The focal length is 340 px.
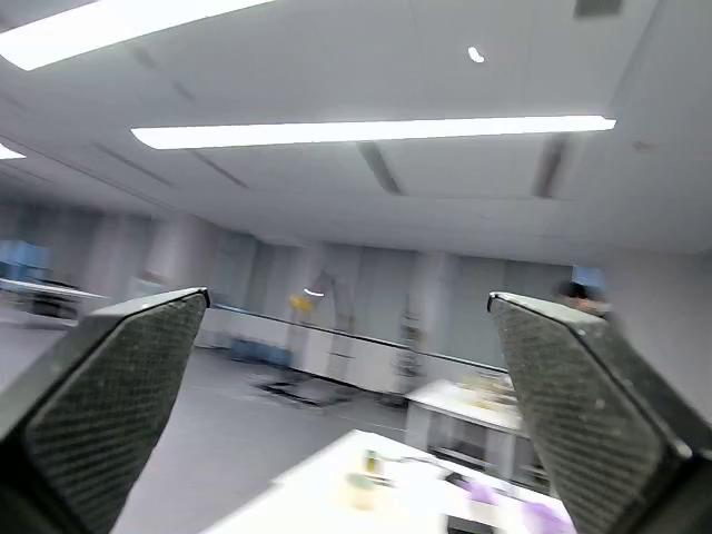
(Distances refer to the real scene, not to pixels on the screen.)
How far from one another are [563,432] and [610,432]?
0.038 ft

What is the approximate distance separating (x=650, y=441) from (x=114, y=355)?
3.34 inches

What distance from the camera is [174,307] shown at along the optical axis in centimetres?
8.0

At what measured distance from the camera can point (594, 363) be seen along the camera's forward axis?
5.7 centimetres

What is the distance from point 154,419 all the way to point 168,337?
0.017 metres

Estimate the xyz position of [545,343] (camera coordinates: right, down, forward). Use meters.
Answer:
(0.038, 0.012, 0.069)

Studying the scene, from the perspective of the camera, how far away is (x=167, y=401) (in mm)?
77

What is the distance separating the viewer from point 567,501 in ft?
0.206

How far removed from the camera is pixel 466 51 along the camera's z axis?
5.505 ft

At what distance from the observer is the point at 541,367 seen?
70 millimetres

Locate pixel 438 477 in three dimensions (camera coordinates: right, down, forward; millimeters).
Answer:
(269, 637, 1116)

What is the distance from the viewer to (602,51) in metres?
1.572

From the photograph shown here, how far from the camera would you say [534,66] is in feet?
5.578

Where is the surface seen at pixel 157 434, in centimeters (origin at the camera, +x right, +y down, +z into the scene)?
(-4.4, 3.3, 7.4)

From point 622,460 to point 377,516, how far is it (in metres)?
0.914

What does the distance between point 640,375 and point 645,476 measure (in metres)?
0.015

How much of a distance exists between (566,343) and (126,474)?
0.282ft

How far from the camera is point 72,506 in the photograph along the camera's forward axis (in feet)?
0.176
